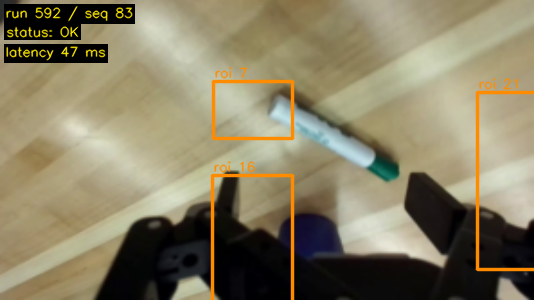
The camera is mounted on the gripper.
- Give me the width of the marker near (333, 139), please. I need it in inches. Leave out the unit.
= 0.7
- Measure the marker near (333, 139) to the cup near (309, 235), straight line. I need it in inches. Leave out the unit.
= 3.8
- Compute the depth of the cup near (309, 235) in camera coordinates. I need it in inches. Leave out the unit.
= 11.0
